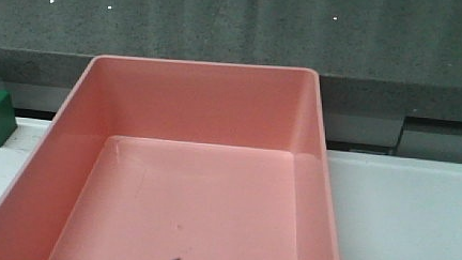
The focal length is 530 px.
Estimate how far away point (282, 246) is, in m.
0.48
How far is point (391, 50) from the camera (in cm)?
59.5
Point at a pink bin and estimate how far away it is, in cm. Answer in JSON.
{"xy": [193, 162], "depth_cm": 58.0}
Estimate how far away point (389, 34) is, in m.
0.63
